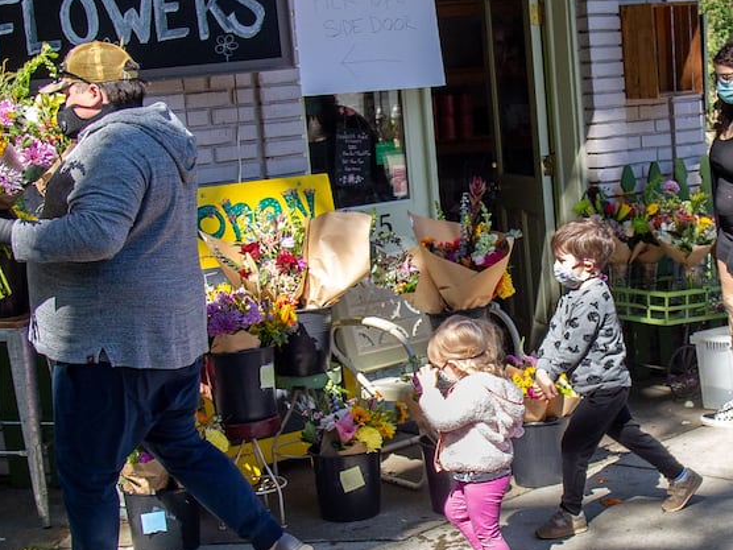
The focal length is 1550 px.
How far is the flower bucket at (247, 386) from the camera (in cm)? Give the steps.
Edge pixels: (243, 349), (251, 423)
True size ≈ 28.9 cm
Size in pixels = sqrt((251 - 243)^2 + (423 - 349)^2) = 74 px
Distance = focal length * true size / size in pixels = 1550 * 28.9 / 74 = 605.3 cm
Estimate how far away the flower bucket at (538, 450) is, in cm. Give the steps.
Edge pixels: (538, 422), (538, 488)
True size ≈ 28.5 cm
Size in pixels = 488 - 422 = 66 px
Distance = focal length * true size / size in pixels = 1550 * 28.5 / 66 = 669.3 cm
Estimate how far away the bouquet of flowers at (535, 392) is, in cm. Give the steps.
Edge pixels: (526, 355), (551, 421)
True size ≈ 29.9 cm
Size in pixels = sqrt((551 - 526)^2 + (421 - 355)^2) = 71 px
Distance = focal length * true size / size in pixels = 1550 * 29.9 / 71 = 652.7 cm
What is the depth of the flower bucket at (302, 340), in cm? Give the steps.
Edge pixels: (302, 309), (302, 377)
True size ≈ 27.7 cm
Size in pixels = 377 - 309 = 68 px
Distance = focal length * true size / size in pixels = 1550 * 27.7 / 68 = 631.4 cm
